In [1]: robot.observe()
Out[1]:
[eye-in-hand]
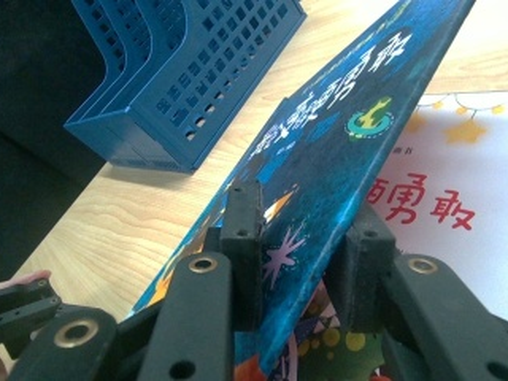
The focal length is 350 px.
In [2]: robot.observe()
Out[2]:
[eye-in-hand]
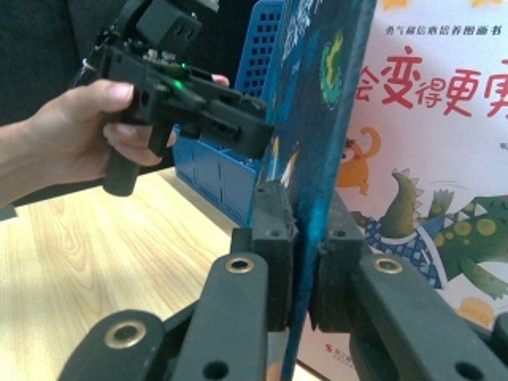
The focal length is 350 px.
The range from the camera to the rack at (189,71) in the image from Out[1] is thirty-four centimetres.
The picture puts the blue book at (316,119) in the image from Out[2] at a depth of nine centimetres.
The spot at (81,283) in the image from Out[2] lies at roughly thirty-six centimetres from the camera.
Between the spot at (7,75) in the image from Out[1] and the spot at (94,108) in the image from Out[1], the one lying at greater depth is the spot at (7,75) in the image from Out[1].
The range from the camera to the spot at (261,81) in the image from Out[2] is sixty-four centimetres.
